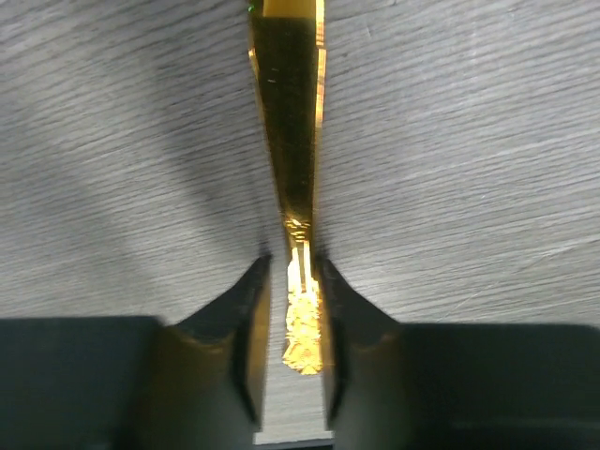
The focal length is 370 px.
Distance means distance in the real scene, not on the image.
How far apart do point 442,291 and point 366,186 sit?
0.07 m

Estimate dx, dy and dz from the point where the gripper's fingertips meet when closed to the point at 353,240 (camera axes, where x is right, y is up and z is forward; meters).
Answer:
(0.023, 0.012, -0.007)

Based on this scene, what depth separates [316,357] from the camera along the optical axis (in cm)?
18.7

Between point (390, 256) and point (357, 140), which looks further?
point (390, 256)

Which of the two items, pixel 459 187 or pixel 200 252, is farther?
pixel 200 252

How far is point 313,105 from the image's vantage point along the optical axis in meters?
0.11

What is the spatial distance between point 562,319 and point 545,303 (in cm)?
1.7

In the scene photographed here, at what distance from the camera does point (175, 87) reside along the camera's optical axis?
10.7 cm

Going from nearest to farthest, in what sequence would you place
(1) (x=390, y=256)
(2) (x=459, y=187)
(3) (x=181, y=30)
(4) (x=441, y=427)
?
(4) (x=441, y=427) → (3) (x=181, y=30) → (2) (x=459, y=187) → (1) (x=390, y=256)

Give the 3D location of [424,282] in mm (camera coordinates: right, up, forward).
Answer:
(53, -25, 157)

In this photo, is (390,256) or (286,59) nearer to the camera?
(286,59)

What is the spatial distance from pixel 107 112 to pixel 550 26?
0.13 meters

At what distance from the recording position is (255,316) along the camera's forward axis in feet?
0.28

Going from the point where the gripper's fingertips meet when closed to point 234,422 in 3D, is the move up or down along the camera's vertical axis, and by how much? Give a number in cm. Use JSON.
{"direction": "down", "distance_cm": 1.9}

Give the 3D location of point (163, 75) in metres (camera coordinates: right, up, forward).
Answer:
(-0.040, 0.043, 0.105)

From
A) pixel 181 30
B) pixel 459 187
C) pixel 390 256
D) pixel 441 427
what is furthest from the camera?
pixel 390 256

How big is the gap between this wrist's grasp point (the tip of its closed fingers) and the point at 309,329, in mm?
39

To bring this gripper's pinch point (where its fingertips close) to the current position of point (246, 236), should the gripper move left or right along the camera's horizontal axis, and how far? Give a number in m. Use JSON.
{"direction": "left", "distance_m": 0.019}

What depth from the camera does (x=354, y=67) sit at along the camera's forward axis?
10.3 cm

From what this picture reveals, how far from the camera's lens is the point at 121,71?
10.5cm

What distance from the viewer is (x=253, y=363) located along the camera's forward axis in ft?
0.23

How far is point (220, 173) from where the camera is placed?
0.411 ft

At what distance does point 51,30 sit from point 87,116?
0.02 meters

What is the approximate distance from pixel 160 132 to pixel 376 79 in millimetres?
68

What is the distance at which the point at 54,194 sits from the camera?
13.2cm

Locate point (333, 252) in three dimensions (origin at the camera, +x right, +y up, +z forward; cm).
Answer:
(1.3, -1.1, 14.7)

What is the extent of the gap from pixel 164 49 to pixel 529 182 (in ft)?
0.40
